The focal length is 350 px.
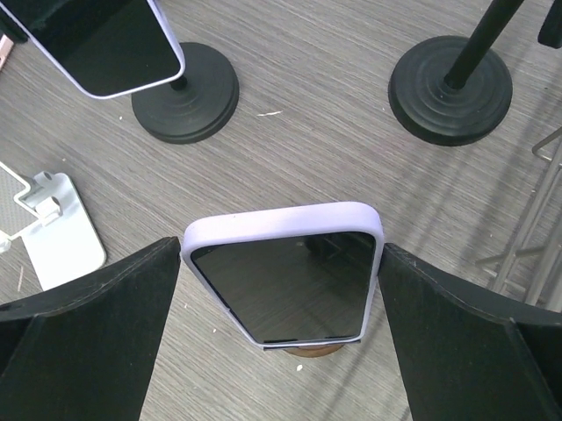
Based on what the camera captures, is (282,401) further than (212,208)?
No

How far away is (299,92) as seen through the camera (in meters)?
0.349

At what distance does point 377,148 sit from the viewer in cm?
32.8

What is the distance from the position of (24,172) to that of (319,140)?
12.13 inches

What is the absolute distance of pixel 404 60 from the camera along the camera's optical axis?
33.2 centimetres

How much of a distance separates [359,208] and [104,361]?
0.088m

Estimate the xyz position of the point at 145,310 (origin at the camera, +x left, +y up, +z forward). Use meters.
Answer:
(0.046, -0.034, 0.115)

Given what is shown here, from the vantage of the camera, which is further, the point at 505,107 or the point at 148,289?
the point at 505,107

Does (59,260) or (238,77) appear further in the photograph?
(238,77)

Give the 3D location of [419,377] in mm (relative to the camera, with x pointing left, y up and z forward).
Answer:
(-41, -51, 103)

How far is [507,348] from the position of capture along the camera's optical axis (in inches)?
2.45

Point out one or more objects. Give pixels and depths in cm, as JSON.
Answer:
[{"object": "lilac phone", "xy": [281, 276], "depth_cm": 14.2}]

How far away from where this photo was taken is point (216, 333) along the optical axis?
0.989ft

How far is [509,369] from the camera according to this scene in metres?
0.062

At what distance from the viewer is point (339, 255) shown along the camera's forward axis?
0.424ft

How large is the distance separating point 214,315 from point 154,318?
0.189 metres

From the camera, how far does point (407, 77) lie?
325 mm

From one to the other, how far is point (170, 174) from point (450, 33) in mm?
319
